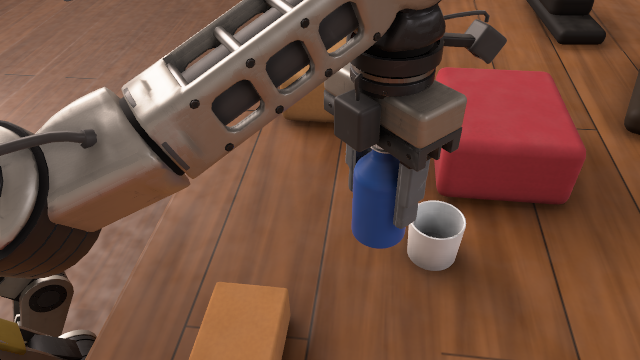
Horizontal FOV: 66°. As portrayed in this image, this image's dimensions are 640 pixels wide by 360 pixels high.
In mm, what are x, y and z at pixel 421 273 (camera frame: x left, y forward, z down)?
(-123, 599, 114)

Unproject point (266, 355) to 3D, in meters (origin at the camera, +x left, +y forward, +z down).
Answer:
(0.050, 0.465, 0.165)

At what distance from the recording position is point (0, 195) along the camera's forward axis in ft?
0.84

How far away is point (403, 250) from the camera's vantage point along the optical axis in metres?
0.63

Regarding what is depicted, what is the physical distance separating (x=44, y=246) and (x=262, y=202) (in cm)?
43.0

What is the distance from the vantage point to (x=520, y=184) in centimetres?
66.1

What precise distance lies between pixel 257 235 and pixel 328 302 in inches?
5.57

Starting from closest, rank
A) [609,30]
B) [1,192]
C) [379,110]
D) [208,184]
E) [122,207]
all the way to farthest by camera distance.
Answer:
[1,192], [122,207], [379,110], [208,184], [609,30]

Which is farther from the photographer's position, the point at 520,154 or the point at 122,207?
the point at 520,154

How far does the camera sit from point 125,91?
0.28 m

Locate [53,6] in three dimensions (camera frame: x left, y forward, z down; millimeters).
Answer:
(1883, 3486, -1226)

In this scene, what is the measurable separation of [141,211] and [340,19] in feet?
5.66

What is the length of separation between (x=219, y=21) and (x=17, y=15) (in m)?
3.81

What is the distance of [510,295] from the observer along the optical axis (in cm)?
57.2

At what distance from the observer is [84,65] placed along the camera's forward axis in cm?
278.8

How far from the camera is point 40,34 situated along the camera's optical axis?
3123mm

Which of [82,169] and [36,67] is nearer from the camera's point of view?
[82,169]

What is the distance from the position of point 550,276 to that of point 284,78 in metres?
0.45

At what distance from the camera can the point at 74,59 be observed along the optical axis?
2848 millimetres

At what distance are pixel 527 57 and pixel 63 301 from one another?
109.9 centimetres

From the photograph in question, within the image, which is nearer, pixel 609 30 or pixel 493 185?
pixel 493 185

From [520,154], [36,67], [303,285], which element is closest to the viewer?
[303,285]

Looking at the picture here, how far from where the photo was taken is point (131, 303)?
0.57 meters
